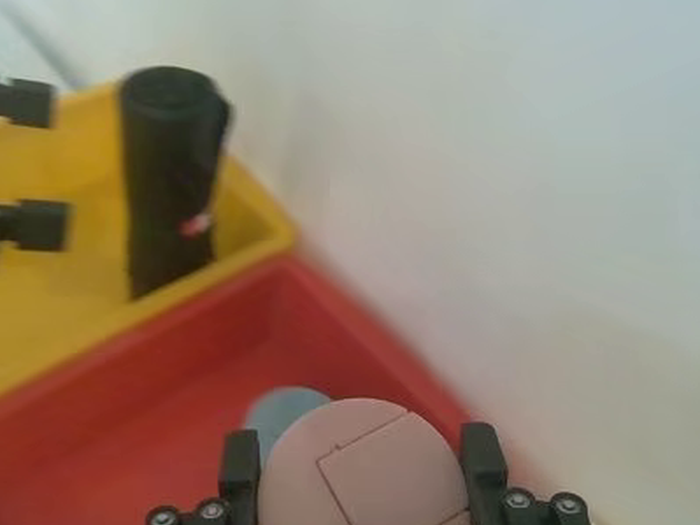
Query: Q: distance between point (681, 364) and point (260, 155)? I need it in inches. Digits only.
Result: 10.2
Query: what is the distance from camera to point (71, 258) minus the distance to point (128, 325)
I need it in inches. Digits only.
Result: 4.0
Query: Is point (681, 364) nearer the camera than point (318, 269) is? Return a boolean.
Result: true
Query: Along the viewing direction, how far away is point (595, 489)? I need it in inches. Digits only.
Result: 12.6
